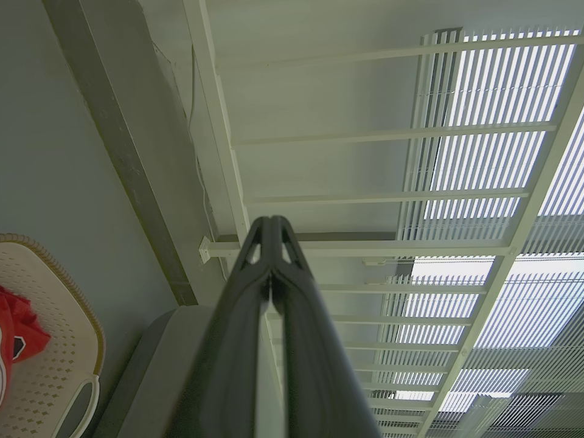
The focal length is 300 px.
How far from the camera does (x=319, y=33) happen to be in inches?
32.20

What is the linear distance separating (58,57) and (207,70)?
301mm

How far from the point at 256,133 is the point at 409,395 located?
1550mm

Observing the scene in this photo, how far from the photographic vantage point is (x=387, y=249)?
0.993 meters

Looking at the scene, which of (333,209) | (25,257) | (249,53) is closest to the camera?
(25,257)

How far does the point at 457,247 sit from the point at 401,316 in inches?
17.46

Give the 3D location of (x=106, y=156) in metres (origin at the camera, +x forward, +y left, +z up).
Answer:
(0.642, 0.432, 0.147)

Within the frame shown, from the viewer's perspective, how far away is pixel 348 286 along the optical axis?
1.134 m

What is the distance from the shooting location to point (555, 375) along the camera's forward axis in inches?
64.91

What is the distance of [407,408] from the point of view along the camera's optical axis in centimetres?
161.1

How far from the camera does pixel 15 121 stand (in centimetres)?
42.4

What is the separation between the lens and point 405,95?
3.060 ft

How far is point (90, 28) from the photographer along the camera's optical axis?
49.3cm

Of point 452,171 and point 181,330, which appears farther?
point 452,171

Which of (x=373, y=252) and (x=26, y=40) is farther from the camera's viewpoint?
(x=373, y=252)

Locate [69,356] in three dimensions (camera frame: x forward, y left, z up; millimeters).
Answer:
(427, 349, -218)

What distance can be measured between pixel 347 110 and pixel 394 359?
1.166 m

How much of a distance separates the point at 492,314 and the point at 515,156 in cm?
79.8

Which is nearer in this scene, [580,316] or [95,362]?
[95,362]

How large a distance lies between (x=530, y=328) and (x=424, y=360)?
1.622ft

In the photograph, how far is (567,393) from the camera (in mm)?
1752

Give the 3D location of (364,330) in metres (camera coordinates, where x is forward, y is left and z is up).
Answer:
(1.354, -0.316, -0.489)

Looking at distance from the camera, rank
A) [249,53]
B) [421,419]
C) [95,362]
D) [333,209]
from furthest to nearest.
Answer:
[421,419] > [333,209] > [249,53] > [95,362]
